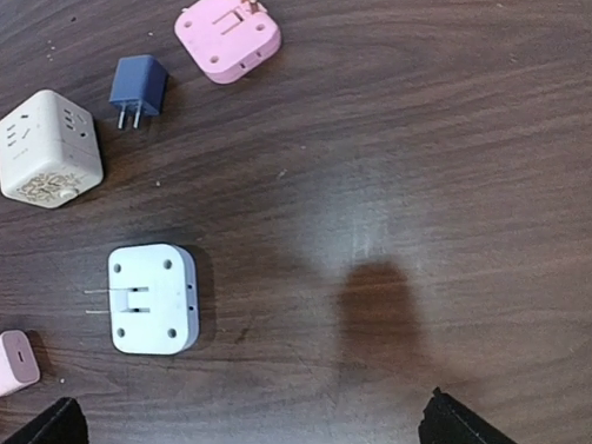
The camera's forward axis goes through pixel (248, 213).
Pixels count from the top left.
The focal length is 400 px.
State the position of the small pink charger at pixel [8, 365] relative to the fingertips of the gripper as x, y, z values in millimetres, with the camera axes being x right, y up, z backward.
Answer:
(-175, -56, -147)
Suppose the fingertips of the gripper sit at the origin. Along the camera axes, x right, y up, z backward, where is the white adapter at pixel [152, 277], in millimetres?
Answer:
(-58, 17, -136)
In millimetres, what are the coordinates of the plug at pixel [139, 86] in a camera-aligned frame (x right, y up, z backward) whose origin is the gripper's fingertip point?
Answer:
(-71, 135, -148)
